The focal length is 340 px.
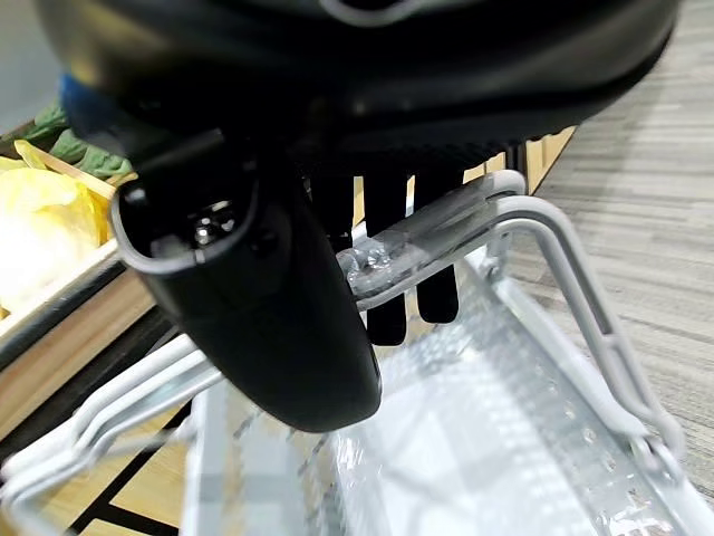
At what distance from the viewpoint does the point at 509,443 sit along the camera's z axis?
29.7cm

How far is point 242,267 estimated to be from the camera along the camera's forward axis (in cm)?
5.0

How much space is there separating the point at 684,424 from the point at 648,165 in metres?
0.88

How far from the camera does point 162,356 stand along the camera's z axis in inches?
4.49

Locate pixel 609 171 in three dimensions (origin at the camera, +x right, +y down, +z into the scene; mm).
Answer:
(863, -365, 1141)

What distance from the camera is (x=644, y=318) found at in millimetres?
756

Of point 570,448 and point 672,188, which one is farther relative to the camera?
point 672,188

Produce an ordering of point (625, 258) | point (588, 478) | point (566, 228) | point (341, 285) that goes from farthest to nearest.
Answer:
point (625, 258) → point (588, 478) → point (566, 228) → point (341, 285)

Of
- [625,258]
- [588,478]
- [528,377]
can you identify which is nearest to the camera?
[588,478]

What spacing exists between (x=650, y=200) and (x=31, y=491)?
134.6cm

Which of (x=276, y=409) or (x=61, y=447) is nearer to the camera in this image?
(x=276, y=409)

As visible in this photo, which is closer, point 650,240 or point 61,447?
point 61,447

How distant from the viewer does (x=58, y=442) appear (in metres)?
0.12

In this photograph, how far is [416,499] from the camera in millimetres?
312

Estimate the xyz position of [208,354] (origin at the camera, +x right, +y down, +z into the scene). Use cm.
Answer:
(-2.8, 1.4, 6.3)

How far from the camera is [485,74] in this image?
0.05m

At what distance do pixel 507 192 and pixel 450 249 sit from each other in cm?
2.6

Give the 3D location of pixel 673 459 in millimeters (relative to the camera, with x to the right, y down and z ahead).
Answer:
(151, 86, 157)

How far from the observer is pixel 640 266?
0.85 meters

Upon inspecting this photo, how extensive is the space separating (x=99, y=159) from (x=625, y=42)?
741mm

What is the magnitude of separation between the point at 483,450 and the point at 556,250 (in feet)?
0.84

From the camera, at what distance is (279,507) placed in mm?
292

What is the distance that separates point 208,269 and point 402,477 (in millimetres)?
348
